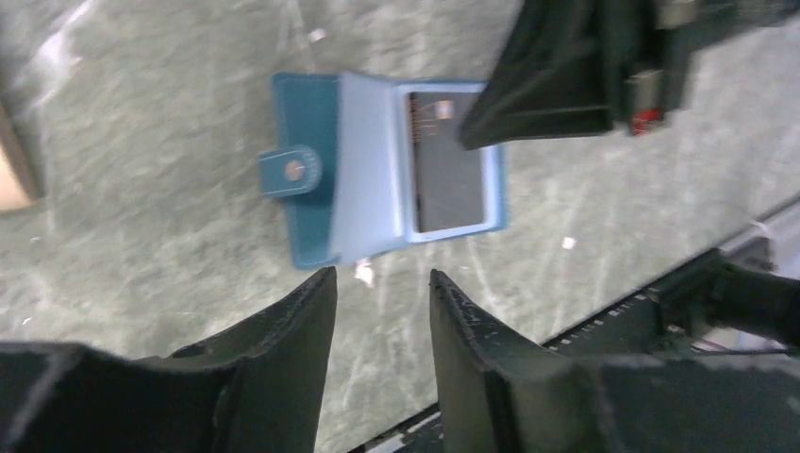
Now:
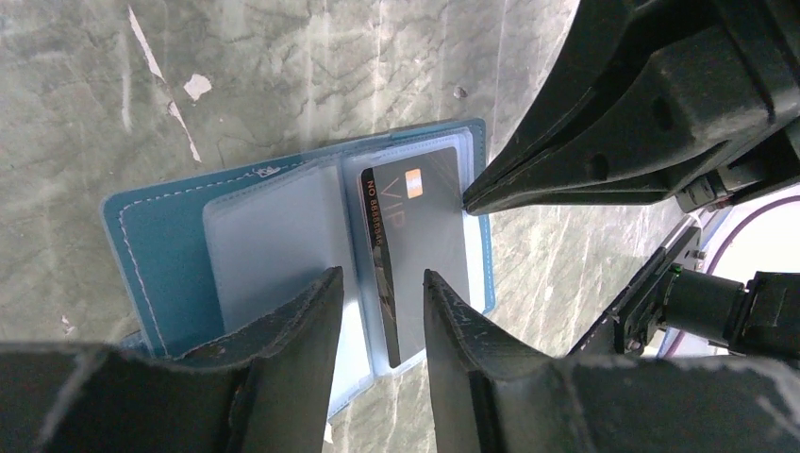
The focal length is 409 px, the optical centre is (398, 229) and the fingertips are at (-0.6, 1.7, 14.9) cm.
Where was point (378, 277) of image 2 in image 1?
[411, 167]
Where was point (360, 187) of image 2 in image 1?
[407, 102]
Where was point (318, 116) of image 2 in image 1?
[381, 61]
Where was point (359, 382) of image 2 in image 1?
[394, 240]
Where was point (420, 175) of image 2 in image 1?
[449, 105]
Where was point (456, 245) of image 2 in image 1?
[472, 164]
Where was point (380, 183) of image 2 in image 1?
[420, 103]
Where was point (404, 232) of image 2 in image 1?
[431, 141]
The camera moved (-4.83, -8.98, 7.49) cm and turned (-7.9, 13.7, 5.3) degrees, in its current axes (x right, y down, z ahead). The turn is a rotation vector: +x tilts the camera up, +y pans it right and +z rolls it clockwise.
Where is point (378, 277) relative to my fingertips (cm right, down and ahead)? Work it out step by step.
Same point in image 1: (411, 167)
Lens distortion: small
Without the rotation = (411, 167) rotated by (7.9, -13.7, -5.3) degrees = (302, 109)
Parallax in y = 109 - 277 = -168 px
Pixels from centre = 109 - 229 = -120 px
Depth = (focal length * move down - pixels from centre * move ahead) / parallax = (409 * (-8.98) - (-120) * 7.49) / (-168) = (-3672.82 - (-898.8)) / (-168) = -2774.02 / (-168) = 16.5 cm
Right of the camera = (x - centre x) * depth / focal length = (378 - 398) * 16.5 / 409 = -0.8 cm
Down from the camera = (y - centre y) * depth / focal length = (277 - 229) * 16.5 / 409 = 1.9 cm
Offset = (right, down, depth) - fingertips = (-0.8, 1.9, 16.5) - (-0.6, 1.7, 14.9) = (-0.2, 0.2, 1.6) cm
Between the fingers? maybe
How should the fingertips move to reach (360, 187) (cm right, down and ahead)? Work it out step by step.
Same point in image 1: (407, 102)
Lens distortion: small
Without the rotation = (407, 102) rotated by (7.9, -13.7, -5.3) degrees = (290, 37)
Parallax in y = 37 - 187 = -150 px
Pixels from centre = 37 - 229 = -192 px
Depth = (focal length * move down - pixels from centre * move ahead) / parallax = (409 * (-8.98) - (-192) * 7.49) / (-150) = (-3672.82 - (-1438.08)) / (-150) = -2234.74 / (-150) = 14.9 cm
Right of the camera = (x - centre x) * depth / focal length = (360 - 398) * 14.9 / 409 = -1.4 cm
Down from the camera = (y - centre y) * depth / focal length = (187 - 229) * 14.9 / 409 = -1.5 cm
Offset = (right, down, depth) - fingertips = (-1.4, -1.5, 14.9) - (-0.6, 1.7, 14.9) = (-0.8, -3.2, 0.0) cm
Between the fingers? no
